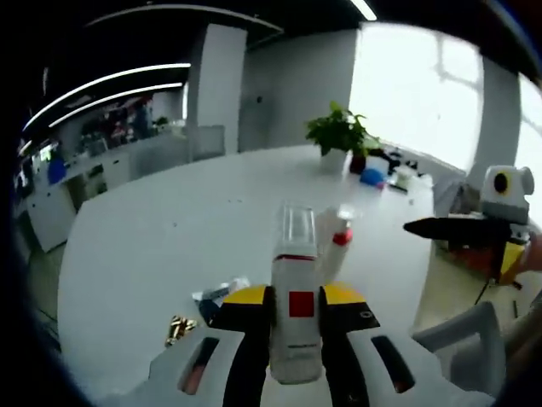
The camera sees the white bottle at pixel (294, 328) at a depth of 8.2 centimetres.
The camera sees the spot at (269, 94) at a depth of 267.4 centimetres.
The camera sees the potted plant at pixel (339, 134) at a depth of 82.6 centimetres.
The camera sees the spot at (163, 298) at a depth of 26.7 centimetres.
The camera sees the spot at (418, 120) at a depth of 137.5 centimetres.
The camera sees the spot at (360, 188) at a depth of 75.3 centimetres.
